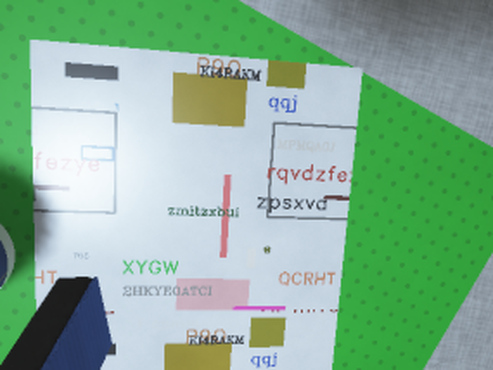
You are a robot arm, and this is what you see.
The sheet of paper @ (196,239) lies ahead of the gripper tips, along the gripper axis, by 24 cm.
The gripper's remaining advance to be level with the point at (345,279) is 25 cm.
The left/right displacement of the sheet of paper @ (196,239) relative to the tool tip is 9 cm to the left.
